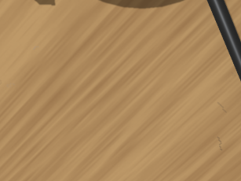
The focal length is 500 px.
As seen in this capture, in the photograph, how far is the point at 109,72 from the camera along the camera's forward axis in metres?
0.205

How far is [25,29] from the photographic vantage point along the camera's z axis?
0.200 metres

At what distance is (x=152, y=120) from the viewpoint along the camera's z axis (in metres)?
0.213

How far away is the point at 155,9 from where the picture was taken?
194 millimetres

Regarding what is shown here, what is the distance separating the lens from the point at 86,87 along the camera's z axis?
20.9cm

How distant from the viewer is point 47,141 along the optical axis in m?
0.220

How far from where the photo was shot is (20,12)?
0.198 meters

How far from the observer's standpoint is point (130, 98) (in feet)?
0.687
